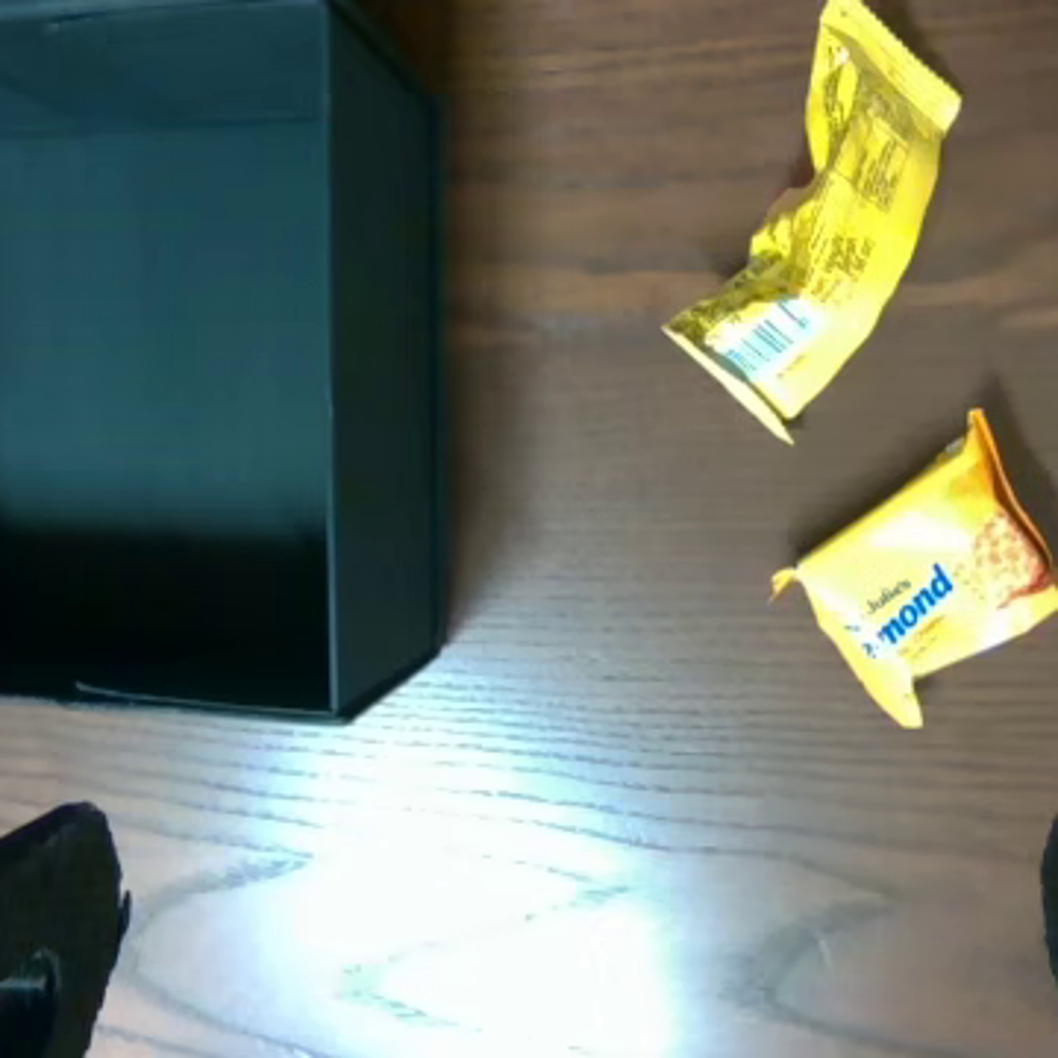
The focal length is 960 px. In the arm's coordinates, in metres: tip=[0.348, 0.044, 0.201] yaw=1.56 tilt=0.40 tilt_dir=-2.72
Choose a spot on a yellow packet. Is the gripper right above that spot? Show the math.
Yellow packet: at (933, 583)
Where the gripper would land: (687, 588)
Gap right in the image ≈ 0.070 m
Gap up in the image ≈ 0.007 m
Image right, in the arm's axes = (cos(yaw), sin(yaw)) = (cos(1.56), sin(1.56)) = (0.011, 1.000)
Image up, in the arm's axes = (-sin(yaw), cos(yaw)) = (-1.000, 0.011)
Move = gap right · image right + gap up · image up = 0.070 · (0.011, 1.000) + 0.007 · (-1.000, 0.011) = (-0.006, 0.070) m
Goal = tip + move = (0.348, 0.044) + (-0.006, 0.070) = (0.342, 0.114) m
Distance to move = √((-0.006)² + 0.070²) = 0.070 m
Lined up (within 0.02 m)? 0.070 ≥ 0.02, so no
